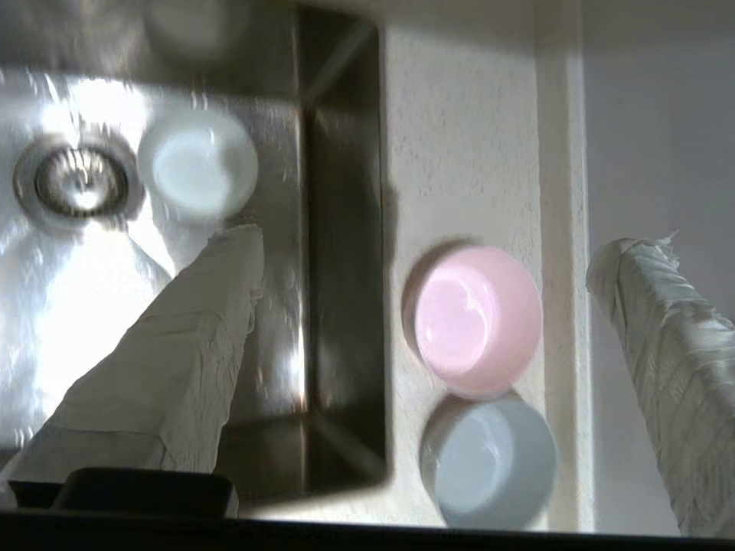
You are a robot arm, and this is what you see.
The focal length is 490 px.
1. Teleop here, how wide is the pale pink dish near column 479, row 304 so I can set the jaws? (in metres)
0.126
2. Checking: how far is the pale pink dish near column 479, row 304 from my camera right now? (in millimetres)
447
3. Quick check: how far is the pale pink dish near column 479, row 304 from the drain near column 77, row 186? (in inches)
16.9
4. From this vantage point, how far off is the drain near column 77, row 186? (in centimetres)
50.8
